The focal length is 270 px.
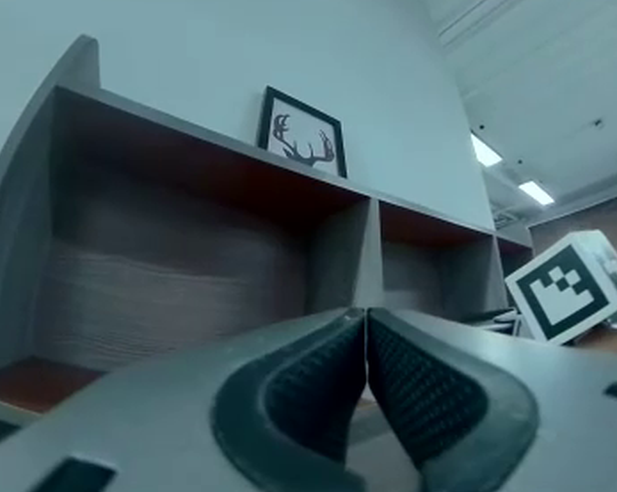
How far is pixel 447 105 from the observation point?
2.510 ft

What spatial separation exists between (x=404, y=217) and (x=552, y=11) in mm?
2142

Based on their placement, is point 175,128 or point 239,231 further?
point 239,231

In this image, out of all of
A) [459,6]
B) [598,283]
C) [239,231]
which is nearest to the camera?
[598,283]

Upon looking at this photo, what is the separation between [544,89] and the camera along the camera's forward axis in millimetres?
1509

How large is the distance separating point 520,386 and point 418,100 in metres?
0.808

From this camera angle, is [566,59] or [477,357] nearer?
[477,357]

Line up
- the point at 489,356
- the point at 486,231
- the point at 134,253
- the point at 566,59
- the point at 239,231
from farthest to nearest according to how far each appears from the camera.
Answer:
the point at 566,59, the point at 486,231, the point at 239,231, the point at 134,253, the point at 489,356

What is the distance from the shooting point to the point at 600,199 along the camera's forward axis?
2.817m

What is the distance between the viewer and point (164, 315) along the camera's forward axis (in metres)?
0.276

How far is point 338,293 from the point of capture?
1.003 ft

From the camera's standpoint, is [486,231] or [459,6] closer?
[486,231]

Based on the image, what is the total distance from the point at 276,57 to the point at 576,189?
541.9cm

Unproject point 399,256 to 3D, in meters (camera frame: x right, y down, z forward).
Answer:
(0.162, 0.024, 0.475)

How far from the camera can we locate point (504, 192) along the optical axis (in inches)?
125.50

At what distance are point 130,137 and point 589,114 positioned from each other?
3.571 m

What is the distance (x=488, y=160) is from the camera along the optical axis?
202.8 centimetres

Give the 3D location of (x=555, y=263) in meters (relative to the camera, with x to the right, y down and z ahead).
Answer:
(0.177, 0.025, 0.151)

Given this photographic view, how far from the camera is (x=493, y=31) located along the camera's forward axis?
1.154 meters

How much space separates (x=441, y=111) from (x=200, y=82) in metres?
0.746

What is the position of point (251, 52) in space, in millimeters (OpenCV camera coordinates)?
(-114, -329, 391)

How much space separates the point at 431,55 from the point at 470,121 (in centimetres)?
170.5

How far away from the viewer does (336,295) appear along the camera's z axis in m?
0.309
